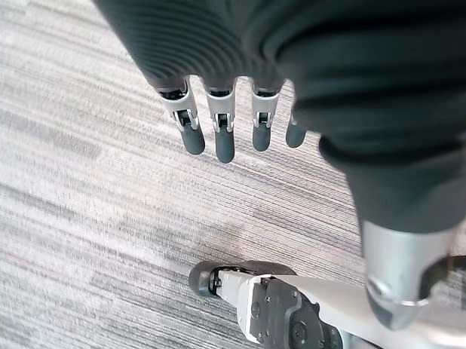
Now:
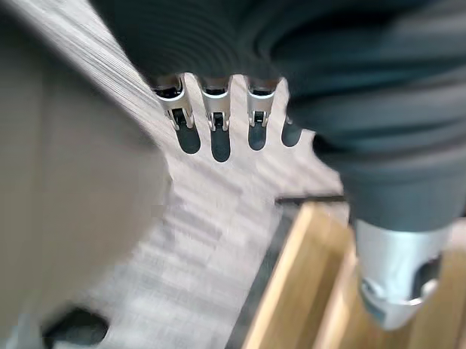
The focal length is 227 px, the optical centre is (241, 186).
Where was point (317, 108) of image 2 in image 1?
on the gripper
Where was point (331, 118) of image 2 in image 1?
on the gripper
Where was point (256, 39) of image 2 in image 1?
on the gripper
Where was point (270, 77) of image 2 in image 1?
on the gripper
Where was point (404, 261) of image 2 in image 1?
on the gripper
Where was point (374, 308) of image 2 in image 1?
on the gripper
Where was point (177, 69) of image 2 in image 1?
on the gripper
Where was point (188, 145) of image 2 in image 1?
on the gripper
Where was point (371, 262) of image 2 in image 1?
on the gripper
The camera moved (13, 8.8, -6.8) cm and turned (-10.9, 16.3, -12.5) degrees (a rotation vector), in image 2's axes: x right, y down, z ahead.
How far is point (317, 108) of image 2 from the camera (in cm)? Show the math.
In image 1: it moves with the camera, so can't triangulate
Depth ~ 4.7 cm
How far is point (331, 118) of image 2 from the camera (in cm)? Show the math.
In image 1: it moves with the camera, so can't triangulate
Depth ~ 4.6 cm
